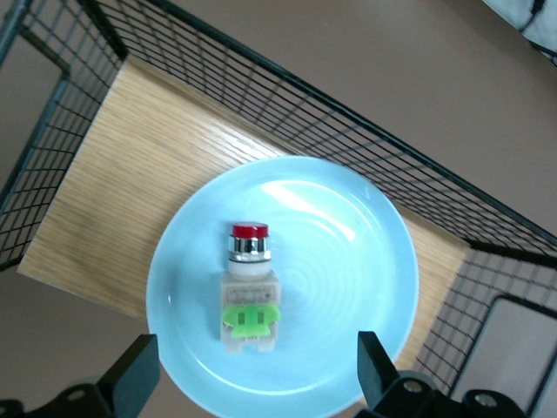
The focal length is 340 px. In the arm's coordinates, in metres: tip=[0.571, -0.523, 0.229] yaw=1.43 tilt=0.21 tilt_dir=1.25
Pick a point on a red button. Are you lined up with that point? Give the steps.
Red button: at (242, 230)
Spot straight below the gripper: (247, 299)
Offset right in the image ~ -0.002 m
Offset up in the image ~ 0.045 m
Image right, in the arm's axes = (cos(yaw), sin(yaw)) = (cos(1.43), sin(1.43)) = (0.140, 0.990)
Image up, in the arm's axes = (-sin(yaw), cos(yaw)) = (-0.990, 0.140)
Move = offset right * image right + offset up * image up = -0.002 * (0.140, 0.990) + 0.045 * (-0.990, 0.140) = (-0.045, 0.004) m
Target = tip + move = (0.571, -0.523) + (-0.045, 0.004) = (0.526, -0.519) m
Length of the move = sqrt((-0.045)**2 + 0.004**2) = 0.045 m
Lined up (within 0.02 m)? 0.045 >= 0.02, so no
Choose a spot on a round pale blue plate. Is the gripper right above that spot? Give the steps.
Round pale blue plate: at (345, 266)
Spot straight below the gripper: (247, 299)
Offset right in the image ~ 0.074 m
Offset up in the image ~ 0.011 m
Image right, in the arm's axes = (cos(yaw), sin(yaw)) = (cos(1.43), sin(1.43)) = (0.140, 0.990)
Image up, in the arm's axes = (-sin(yaw), cos(yaw)) = (-0.990, 0.140)
Move = offset right * image right + offset up * image up = 0.074 * (0.140, 0.990) + 0.011 * (-0.990, 0.140) = (-0.001, 0.075) m
Target = tip + move = (0.571, -0.523) + (-0.001, 0.075) = (0.570, -0.448) m
Length of the move = sqrt((-0.001)**2 + 0.075**2) = 0.075 m
Lined up (within 0.02 m)? 0.075 >= 0.02, so no
